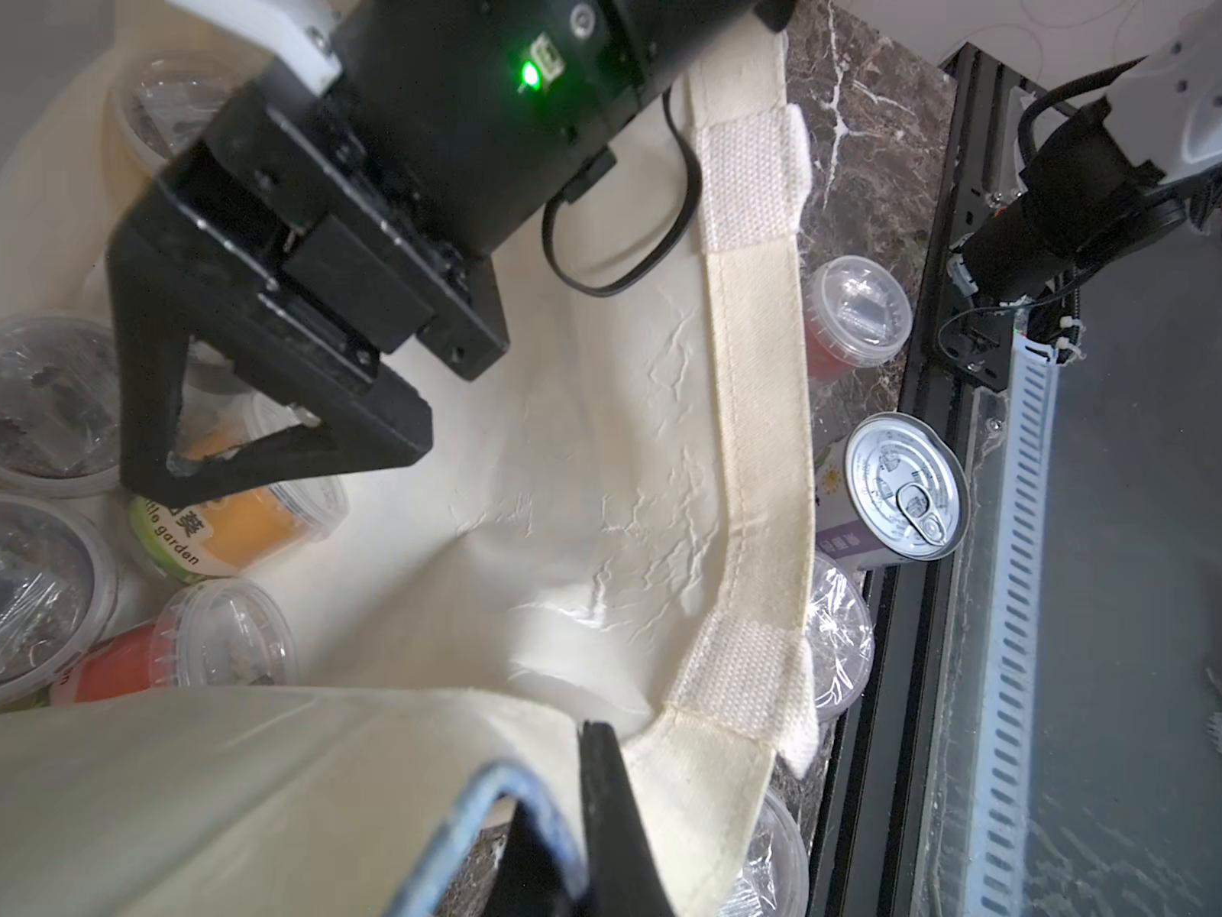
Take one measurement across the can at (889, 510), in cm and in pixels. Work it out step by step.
True size: about 7.4 cm
Opposite edges: (878, 414), (896, 563)
Size in the image = sqrt((896 - 878)^2 + (563 - 414)^2) = 150 px
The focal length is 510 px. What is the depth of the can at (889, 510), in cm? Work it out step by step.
Depth = focal length * true size / size in the image = 510 * 7.4 / 150 = 25.2 cm
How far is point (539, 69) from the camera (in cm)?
10.1
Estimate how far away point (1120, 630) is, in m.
0.367
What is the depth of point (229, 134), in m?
0.085
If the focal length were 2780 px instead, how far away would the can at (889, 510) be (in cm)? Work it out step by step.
Depth = focal length * true size / size in the image = 2780 * 7.4 / 150 = 137.1 cm
